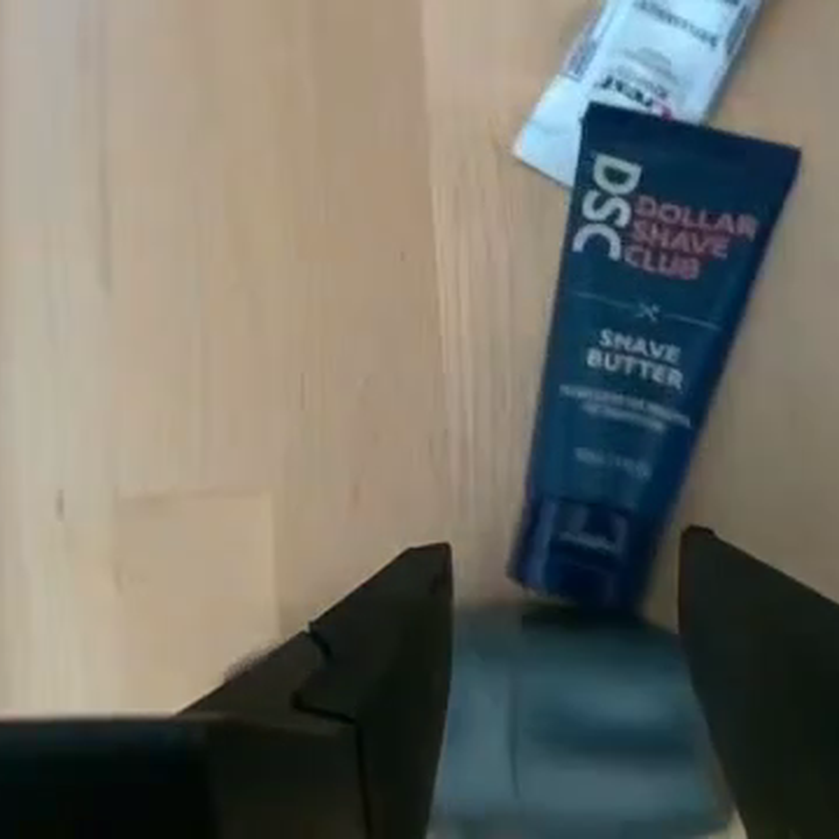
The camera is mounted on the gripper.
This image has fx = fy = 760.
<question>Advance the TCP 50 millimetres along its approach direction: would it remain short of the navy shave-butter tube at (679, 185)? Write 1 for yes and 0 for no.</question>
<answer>1</answer>
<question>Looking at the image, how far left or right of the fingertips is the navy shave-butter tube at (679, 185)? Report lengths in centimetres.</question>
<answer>right by 2.8</answer>
